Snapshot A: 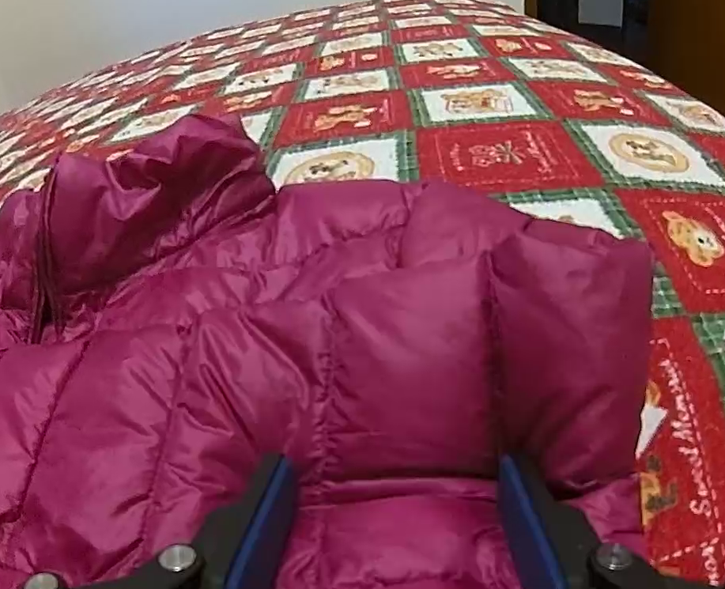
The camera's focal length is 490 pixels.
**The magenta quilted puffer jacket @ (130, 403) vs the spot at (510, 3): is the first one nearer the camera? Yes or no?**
yes

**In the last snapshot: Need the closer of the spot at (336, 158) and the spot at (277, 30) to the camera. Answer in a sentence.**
I'd say the spot at (336, 158).

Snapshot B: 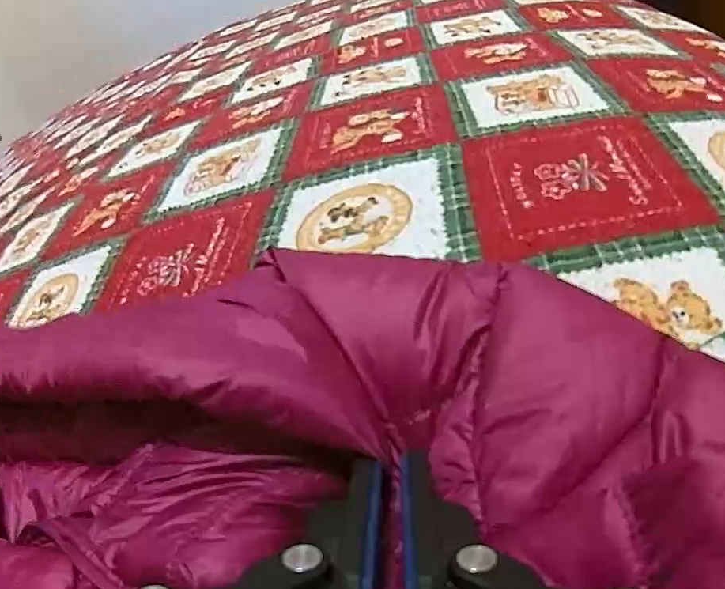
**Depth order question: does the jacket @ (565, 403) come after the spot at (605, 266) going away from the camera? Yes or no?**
no

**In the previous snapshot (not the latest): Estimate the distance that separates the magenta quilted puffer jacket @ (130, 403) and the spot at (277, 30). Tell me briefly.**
897 millimetres

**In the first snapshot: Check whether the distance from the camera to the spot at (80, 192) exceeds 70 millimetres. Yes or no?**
yes

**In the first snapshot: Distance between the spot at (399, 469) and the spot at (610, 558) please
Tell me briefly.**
Roughly 57 millimetres in a straight line.

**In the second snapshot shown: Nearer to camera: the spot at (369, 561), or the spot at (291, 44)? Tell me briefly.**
The spot at (369, 561).

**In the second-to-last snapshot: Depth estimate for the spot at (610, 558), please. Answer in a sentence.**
The depth is 64 millimetres.

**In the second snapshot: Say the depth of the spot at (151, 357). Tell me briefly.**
Roughly 117 millimetres from the viewpoint.

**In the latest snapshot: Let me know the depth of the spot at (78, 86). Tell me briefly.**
Looks like 1768 millimetres.

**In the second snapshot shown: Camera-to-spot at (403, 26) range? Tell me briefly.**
457 millimetres or so.

